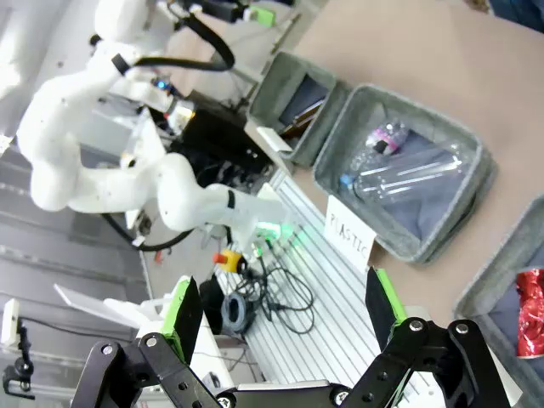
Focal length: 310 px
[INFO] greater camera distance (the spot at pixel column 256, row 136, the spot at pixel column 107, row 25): The spot at pixel column 256, row 136
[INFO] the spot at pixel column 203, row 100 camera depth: 1.84m
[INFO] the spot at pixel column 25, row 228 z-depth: 2.71m
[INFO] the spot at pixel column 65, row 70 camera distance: 3.72m
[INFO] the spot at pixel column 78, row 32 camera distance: 3.45m
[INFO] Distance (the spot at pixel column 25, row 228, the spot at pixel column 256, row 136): 3.31m
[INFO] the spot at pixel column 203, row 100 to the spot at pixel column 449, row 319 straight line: 1.80m
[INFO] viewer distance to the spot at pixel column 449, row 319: 0.42m
